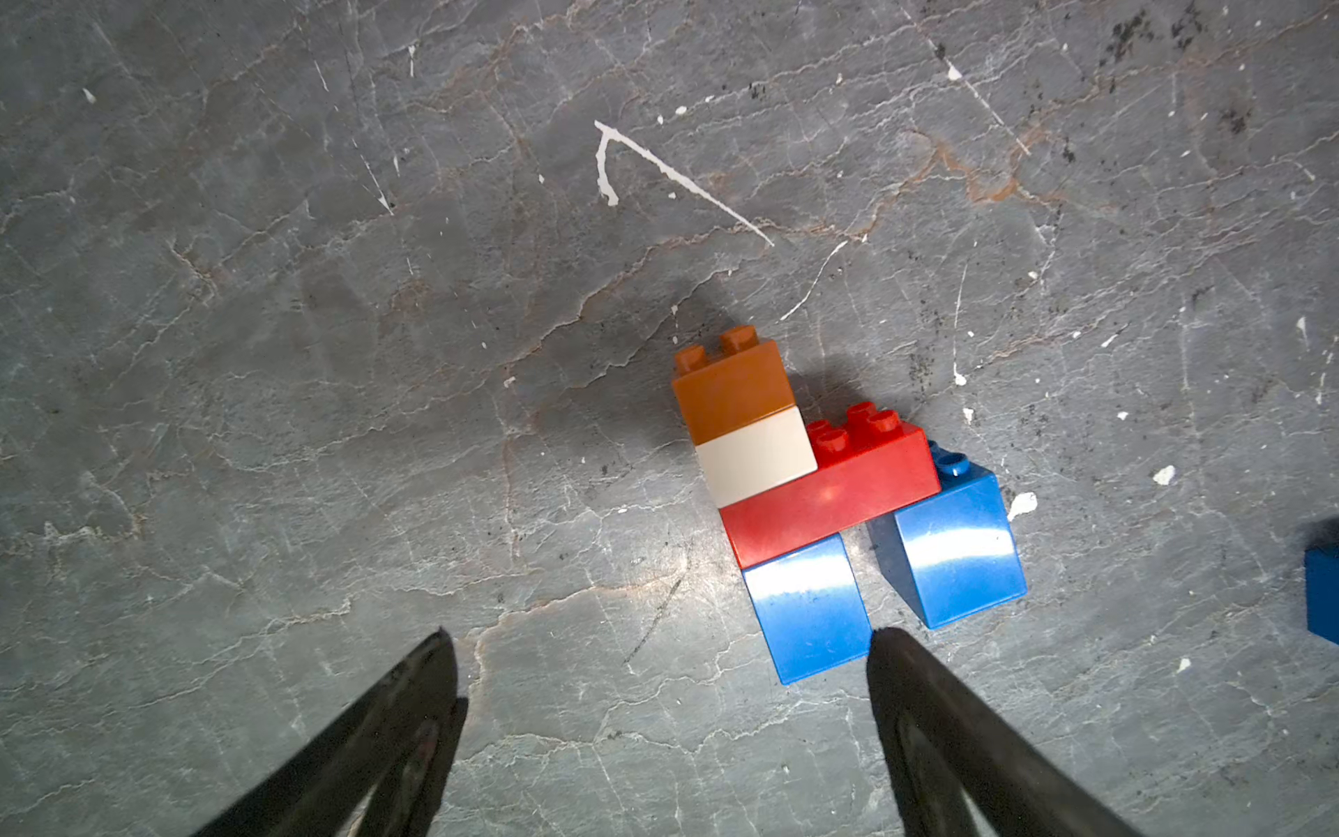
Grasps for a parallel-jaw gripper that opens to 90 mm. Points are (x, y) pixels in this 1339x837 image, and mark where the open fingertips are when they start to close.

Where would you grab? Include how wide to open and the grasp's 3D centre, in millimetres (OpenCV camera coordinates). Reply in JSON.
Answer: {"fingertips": [[697, 513], [950, 411]], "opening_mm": 90, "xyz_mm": [51, 19, 159]}

